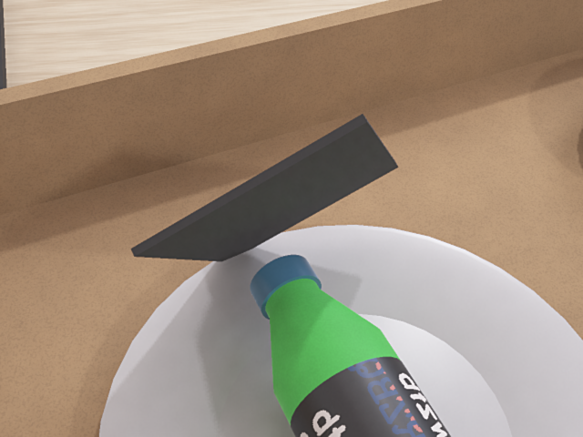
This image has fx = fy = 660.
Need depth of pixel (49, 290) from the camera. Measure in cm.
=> 33.9 centimetres
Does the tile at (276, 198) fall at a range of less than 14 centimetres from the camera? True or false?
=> false
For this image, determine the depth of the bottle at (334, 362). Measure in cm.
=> 24.9 centimetres
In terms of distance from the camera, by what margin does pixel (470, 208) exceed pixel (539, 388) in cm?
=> 8.7 centimetres
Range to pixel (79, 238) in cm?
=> 36.3 centimetres
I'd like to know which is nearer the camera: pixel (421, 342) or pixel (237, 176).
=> pixel (421, 342)
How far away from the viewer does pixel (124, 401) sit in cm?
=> 28.4 centimetres
